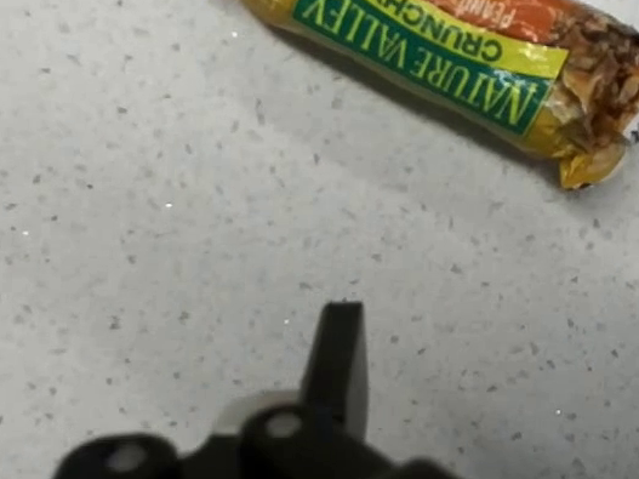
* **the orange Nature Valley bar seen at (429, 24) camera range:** 21.4 cm
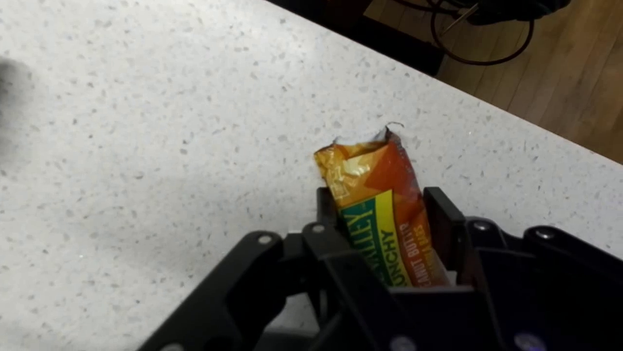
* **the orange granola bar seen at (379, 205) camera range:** 15.2 cm
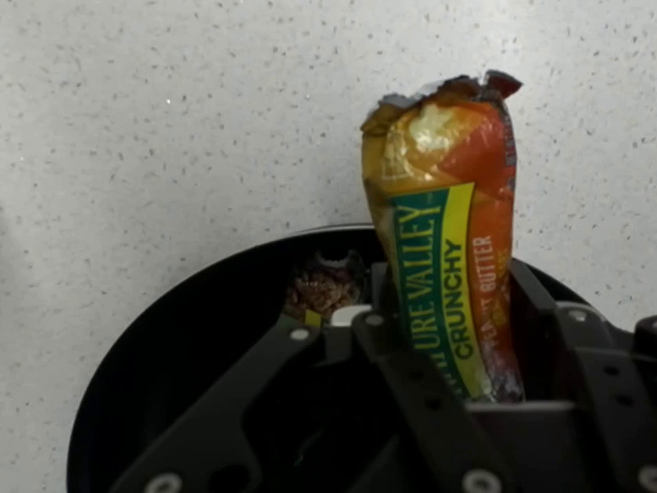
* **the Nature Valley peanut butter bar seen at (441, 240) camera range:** 13.2 cm
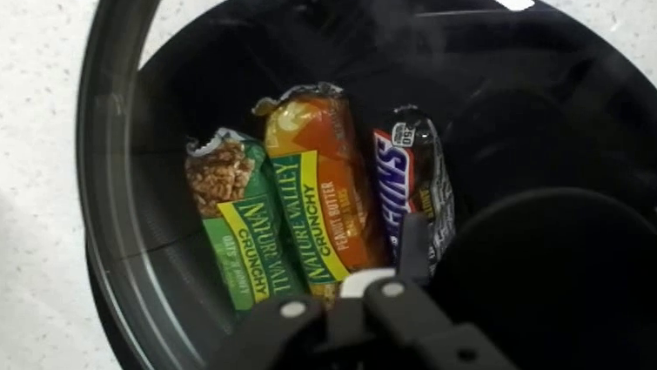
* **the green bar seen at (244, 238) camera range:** 32.1 cm
